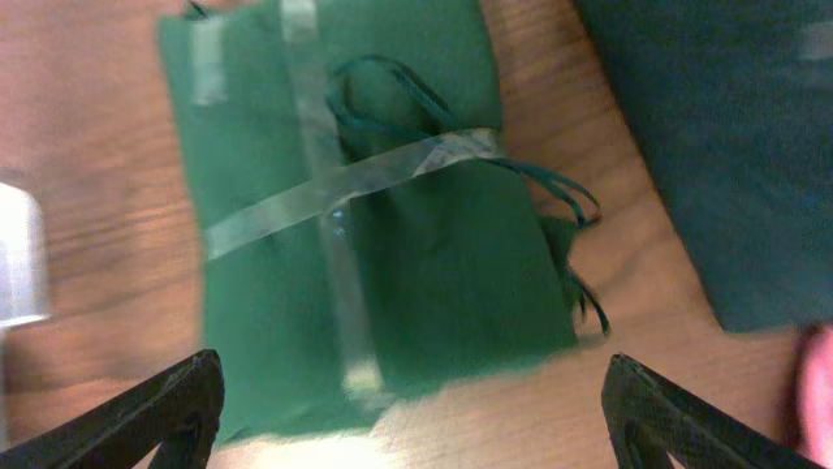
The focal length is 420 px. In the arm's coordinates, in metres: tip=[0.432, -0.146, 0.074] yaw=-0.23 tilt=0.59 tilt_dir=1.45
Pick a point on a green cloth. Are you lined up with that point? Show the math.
Green cloth: pixel (470, 295)
Where the gripper would land: (422, 359)
Error right in the image ≈ 0.016 m
Error up in the image ≈ 0.021 m
Image right, in the arm's axes = (cos(yaw), sin(yaw)) = (cos(-0.23), sin(-0.23)) = (0.974, -0.228)
Image up, in the arm's axes = (-sin(yaw), cos(yaw)) = (0.228, 0.974)
Move = error right × image right + error up × image up = 0.016 × (0.974, -0.228) + 0.021 × (0.228, 0.974) = (0.020, 0.017) m
Goal = tip + move = (0.432, -0.146) + (0.020, 0.017) = (0.452, -0.129) m
Distance to move = √(0.020² + 0.017²) = 0.026 m
Lined up (within 0.02 m)? 0.026 ≥ 0.02, so no
